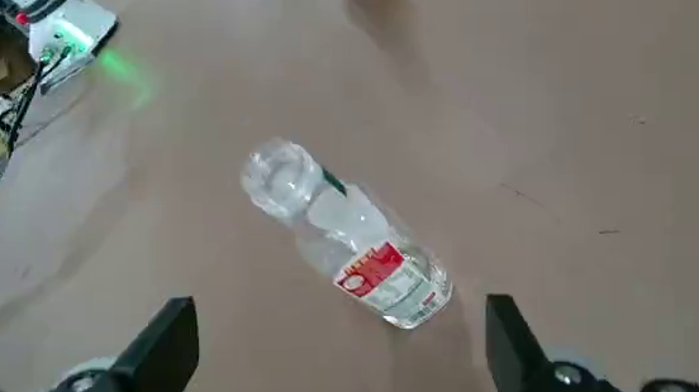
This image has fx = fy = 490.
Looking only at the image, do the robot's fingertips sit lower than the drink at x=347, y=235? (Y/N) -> Y
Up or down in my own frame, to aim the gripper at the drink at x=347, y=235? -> down
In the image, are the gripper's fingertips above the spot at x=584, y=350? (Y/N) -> Y
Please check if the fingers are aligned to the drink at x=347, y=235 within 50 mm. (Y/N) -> Y
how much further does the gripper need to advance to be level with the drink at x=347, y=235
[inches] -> 5.5
